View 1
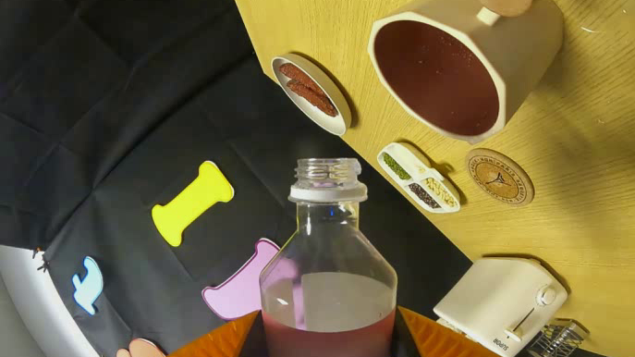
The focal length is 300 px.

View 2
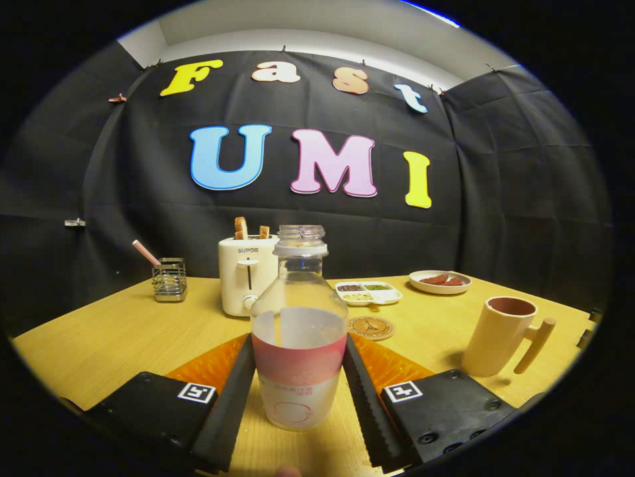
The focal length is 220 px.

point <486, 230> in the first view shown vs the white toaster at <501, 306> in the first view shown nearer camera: The white toaster at <501, 306> in the first view shown
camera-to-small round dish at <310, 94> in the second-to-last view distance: 23.2 in
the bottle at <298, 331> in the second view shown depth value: 4.1 in
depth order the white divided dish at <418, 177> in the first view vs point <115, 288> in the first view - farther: Point <115, 288> in the first view
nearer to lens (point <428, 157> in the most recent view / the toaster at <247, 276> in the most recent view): The toaster at <247, 276> in the most recent view
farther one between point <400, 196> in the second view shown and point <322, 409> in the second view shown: Point <400, 196> in the second view shown
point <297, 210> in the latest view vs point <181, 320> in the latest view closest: Point <181, 320> in the latest view
